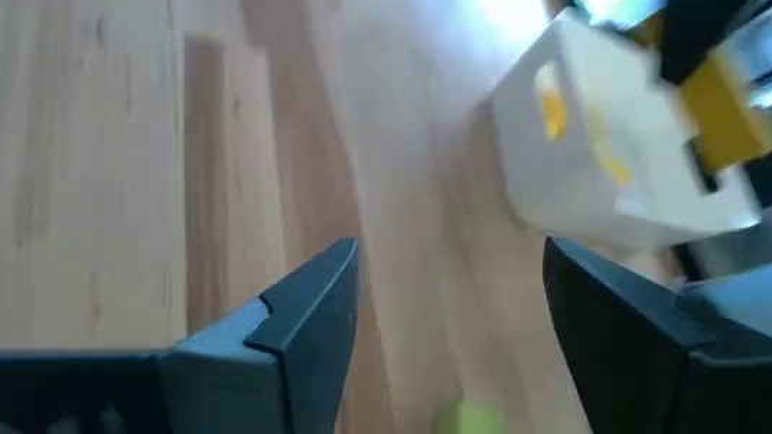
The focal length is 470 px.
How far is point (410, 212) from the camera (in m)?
0.272
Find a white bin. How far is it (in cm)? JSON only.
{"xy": [629, 131], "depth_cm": 47.4}
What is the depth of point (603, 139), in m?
0.438
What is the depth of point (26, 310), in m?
0.156
